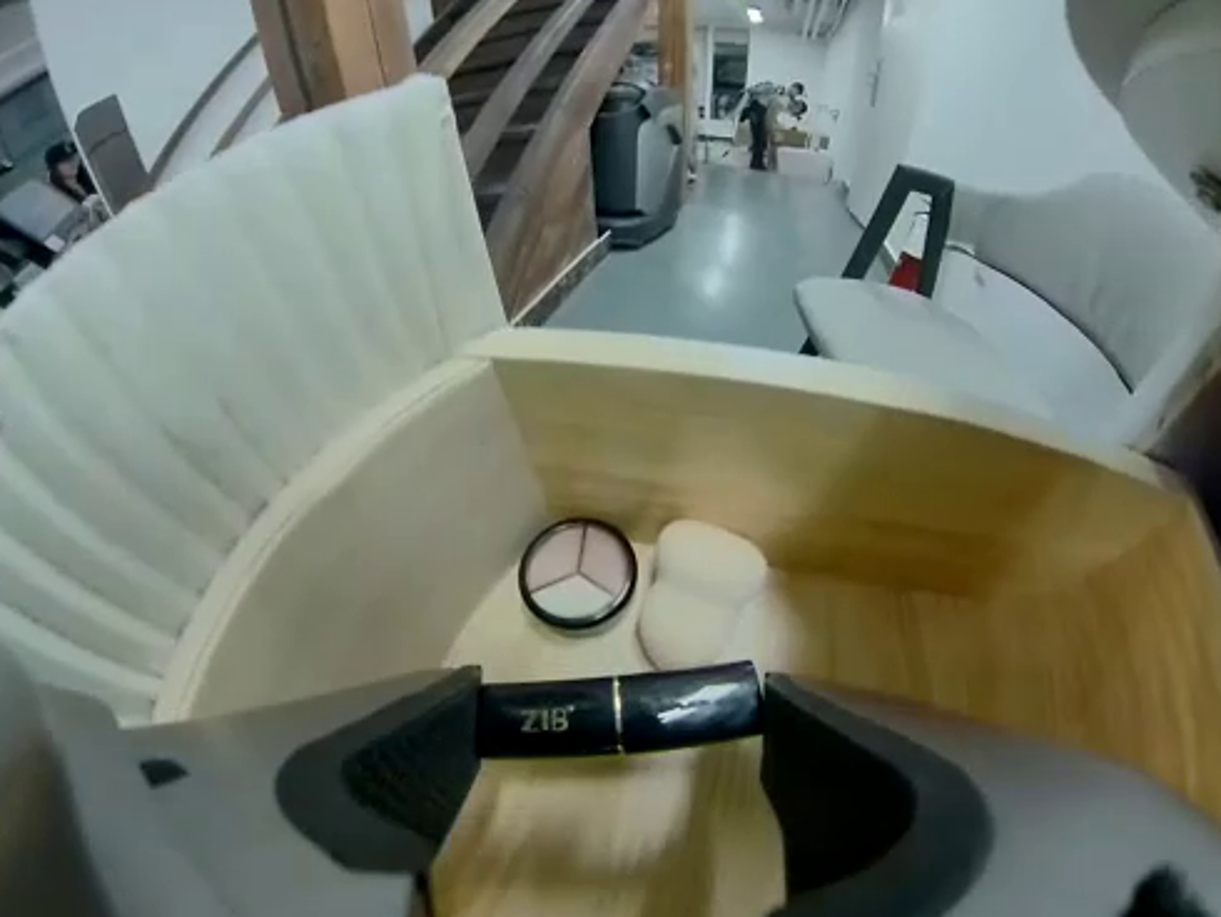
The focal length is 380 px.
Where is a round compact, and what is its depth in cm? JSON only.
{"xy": [574, 574], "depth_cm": 15.4}
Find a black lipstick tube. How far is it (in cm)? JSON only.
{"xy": [676, 711], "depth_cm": 8.7}
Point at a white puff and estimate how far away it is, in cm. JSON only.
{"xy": [701, 584], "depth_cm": 12.7}
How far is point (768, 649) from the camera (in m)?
0.143
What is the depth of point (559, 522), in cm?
17.0
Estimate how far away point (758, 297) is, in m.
1.349
